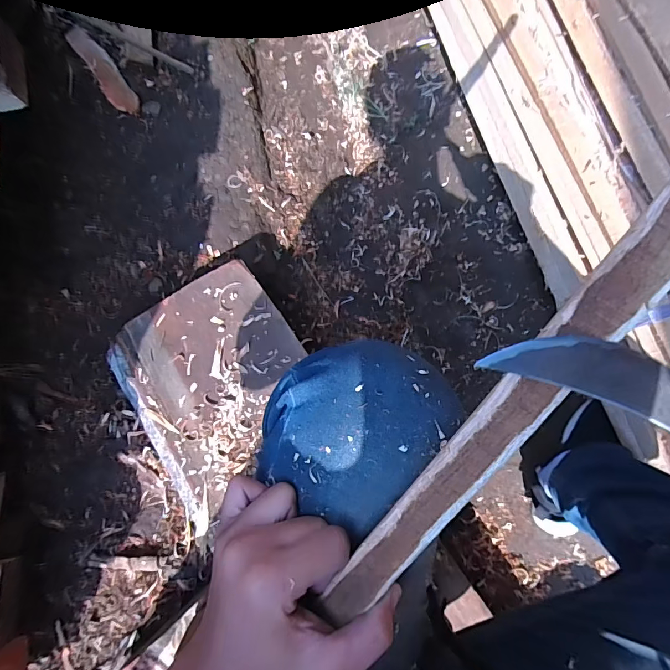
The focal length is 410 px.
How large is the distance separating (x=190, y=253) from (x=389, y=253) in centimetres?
43.9

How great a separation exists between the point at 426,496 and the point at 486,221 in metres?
0.770

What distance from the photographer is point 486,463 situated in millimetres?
189

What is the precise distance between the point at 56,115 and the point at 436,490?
108.9cm

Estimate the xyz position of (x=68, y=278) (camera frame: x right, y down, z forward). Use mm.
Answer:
(-543, -116, 834)

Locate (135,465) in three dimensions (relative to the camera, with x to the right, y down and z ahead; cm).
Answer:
(-37.9, 24.9, 77.7)

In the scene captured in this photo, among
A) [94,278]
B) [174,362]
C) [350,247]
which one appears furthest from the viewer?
[350,247]

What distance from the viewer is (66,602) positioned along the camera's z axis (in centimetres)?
72.3

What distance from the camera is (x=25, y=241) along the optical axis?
84.0cm

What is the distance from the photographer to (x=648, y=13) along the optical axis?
1.843ft

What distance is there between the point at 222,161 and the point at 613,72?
723 mm

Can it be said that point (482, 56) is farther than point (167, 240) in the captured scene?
No

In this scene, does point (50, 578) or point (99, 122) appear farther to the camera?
point (99, 122)

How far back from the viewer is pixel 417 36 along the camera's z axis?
92.5 cm

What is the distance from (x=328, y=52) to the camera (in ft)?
3.388

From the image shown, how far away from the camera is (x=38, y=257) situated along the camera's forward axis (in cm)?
83.4

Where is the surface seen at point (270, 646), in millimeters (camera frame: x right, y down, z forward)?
(-32, 153, 200)

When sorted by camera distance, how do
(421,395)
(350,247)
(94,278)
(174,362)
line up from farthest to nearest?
(350,247) > (94,278) > (174,362) > (421,395)

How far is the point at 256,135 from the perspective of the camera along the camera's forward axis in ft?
3.073

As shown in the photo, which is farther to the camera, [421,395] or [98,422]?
[98,422]

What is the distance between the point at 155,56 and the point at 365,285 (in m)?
0.687

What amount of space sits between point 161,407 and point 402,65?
2.979ft

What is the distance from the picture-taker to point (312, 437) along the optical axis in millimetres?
248
